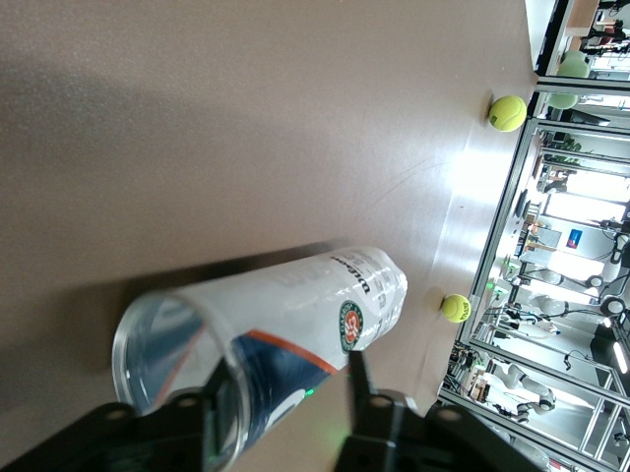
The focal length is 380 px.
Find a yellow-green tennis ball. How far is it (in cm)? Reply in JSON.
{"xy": [508, 112], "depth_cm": 73.6}
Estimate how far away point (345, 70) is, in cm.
26.9
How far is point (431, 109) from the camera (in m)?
0.459
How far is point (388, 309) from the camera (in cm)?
26.4
